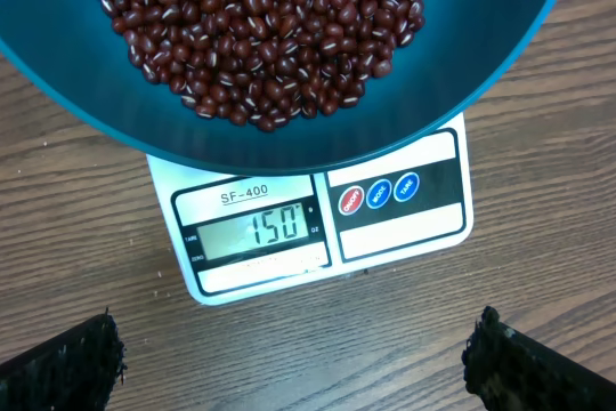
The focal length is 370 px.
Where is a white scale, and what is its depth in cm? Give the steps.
Location: (272, 233)
Opposite edges: (169, 232), (470, 191)
Size in the image = sqrt((470 - 169)^2 + (232 - 191)^2) = 304 px
Actual size: about 15.2 cm
Distance = focal length * actual size / size in the image = 370 * 15.2 / 304 = 18.5 cm
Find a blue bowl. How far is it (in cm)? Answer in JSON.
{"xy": [54, 35], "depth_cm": 10.8}
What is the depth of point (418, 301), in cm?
21.3
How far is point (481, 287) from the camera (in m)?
0.215
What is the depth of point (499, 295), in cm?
21.7
